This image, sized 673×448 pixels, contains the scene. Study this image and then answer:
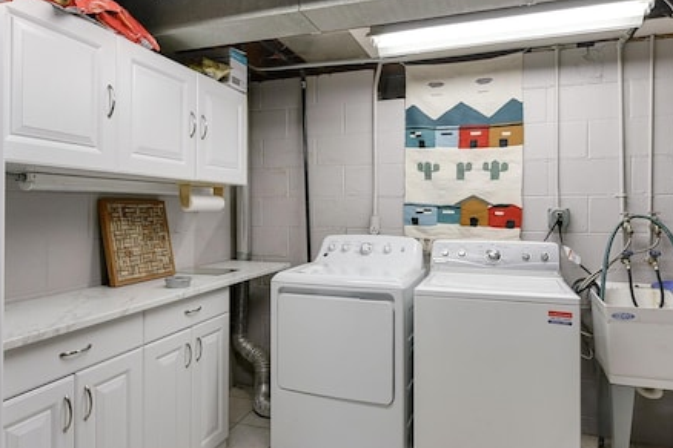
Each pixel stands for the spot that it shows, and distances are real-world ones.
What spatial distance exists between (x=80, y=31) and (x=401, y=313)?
1.78 m

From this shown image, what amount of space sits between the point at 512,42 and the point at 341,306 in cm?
168

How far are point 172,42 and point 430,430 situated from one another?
2.28 meters

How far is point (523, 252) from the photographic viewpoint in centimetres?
247

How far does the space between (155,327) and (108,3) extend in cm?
135

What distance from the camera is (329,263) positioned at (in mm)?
2796

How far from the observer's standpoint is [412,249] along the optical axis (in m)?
2.64

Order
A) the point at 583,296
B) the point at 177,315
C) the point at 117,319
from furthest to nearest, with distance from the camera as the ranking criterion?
the point at 583,296 → the point at 177,315 → the point at 117,319

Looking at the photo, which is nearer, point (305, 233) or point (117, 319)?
point (117, 319)

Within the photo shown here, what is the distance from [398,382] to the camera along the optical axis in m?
2.15

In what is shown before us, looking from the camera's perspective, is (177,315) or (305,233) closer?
(177,315)

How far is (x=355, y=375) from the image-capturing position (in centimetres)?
221

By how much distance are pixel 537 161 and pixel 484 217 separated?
0.44m

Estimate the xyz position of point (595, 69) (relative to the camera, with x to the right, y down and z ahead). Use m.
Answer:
(1.47, -0.88, 2.50)

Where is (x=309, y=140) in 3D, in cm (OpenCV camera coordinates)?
(-18, -59, 314)

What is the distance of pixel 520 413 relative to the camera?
6.49 feet

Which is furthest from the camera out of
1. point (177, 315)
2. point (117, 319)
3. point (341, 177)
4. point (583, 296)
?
point (341, 177)

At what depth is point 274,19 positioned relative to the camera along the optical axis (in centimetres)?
198

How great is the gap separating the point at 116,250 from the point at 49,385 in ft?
2.89

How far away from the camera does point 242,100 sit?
2752mm

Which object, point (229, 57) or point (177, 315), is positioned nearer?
point (177, 315)

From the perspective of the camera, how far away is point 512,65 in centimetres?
264

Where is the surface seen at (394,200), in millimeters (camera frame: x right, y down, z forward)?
(382, -158, 2956)
